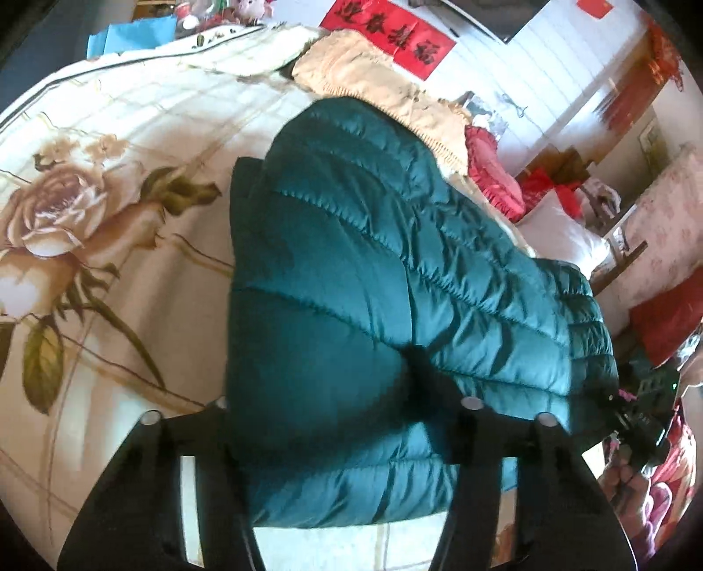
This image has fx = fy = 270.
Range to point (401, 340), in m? Somewhere near 0.115 metres.
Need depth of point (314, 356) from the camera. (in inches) Looks like 3.6 inches.
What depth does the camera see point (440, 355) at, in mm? 124 millimetres or so.
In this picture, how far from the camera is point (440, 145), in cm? Close to 74.7 centimetres.
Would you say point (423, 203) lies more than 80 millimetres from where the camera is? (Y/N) Y.
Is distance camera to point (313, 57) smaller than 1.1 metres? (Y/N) Y.
